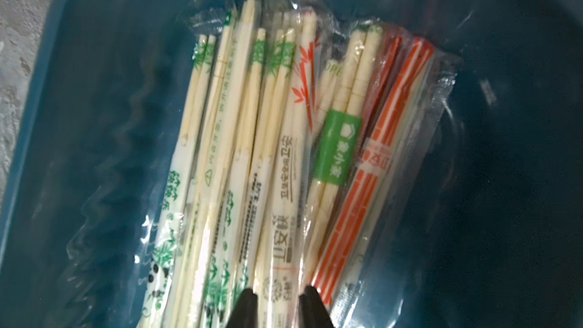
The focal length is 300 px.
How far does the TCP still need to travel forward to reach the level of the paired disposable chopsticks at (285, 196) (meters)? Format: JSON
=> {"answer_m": 0.04}
